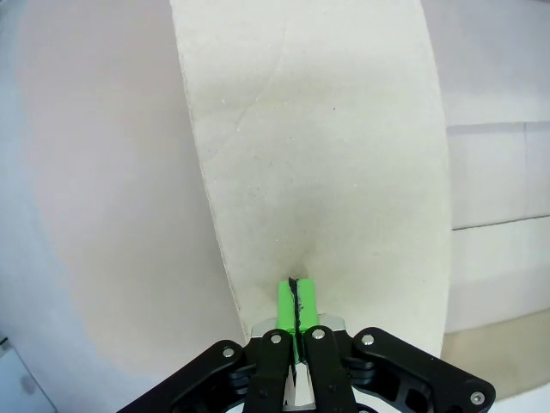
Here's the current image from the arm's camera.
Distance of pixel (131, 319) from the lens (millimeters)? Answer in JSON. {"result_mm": 307}
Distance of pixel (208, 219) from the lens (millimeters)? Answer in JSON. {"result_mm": 275}
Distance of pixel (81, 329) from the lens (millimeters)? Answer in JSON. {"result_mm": 318}
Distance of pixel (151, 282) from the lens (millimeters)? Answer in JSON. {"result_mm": 294}
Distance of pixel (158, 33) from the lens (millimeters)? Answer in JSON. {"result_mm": 239}
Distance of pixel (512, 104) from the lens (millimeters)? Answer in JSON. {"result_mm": 228}
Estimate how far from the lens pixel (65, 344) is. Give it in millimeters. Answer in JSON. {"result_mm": 329}
